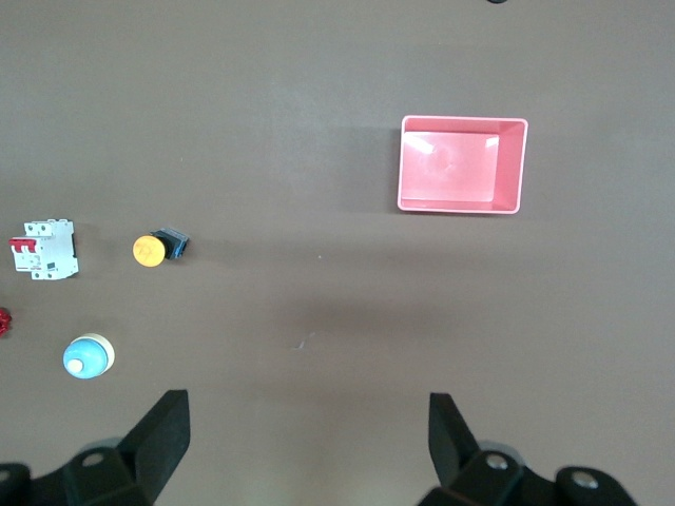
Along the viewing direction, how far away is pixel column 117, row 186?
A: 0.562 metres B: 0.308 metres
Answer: A: 0.562 metres
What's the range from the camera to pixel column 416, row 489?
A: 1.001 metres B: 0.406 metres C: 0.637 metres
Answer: C: 0.637 metres
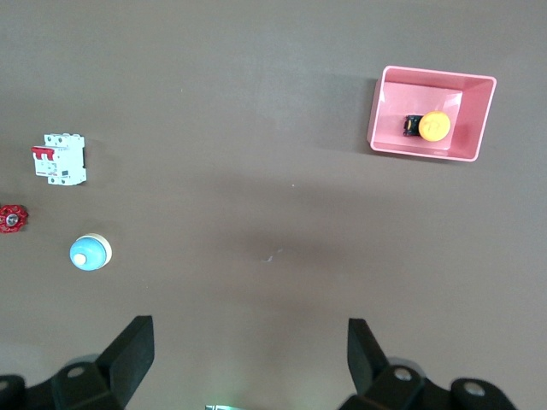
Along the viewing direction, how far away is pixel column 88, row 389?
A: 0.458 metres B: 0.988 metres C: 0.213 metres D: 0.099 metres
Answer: D: 0.099 metres
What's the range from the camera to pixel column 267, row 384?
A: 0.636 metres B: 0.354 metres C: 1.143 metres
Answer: A: 0.636 metres
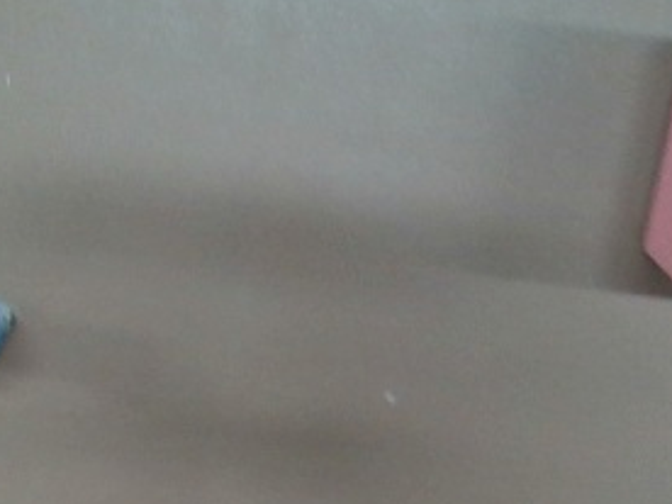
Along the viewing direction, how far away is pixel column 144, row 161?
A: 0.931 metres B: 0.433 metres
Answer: B: 0.433 metres
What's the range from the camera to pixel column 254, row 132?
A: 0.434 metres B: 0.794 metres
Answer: A: 0.434 metres
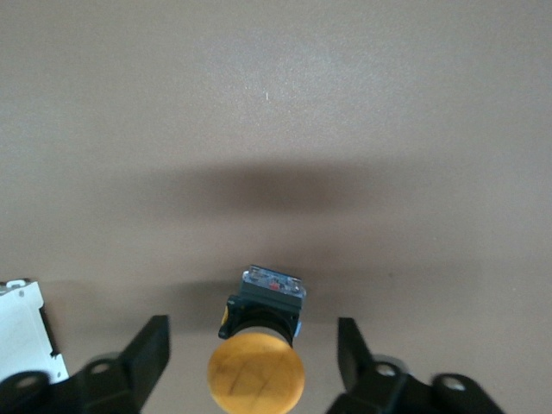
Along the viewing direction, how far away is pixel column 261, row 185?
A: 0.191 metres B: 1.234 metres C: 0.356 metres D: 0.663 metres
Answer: A: 0.191 metres
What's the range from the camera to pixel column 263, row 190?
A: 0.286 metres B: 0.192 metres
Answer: B: 0.192 metres
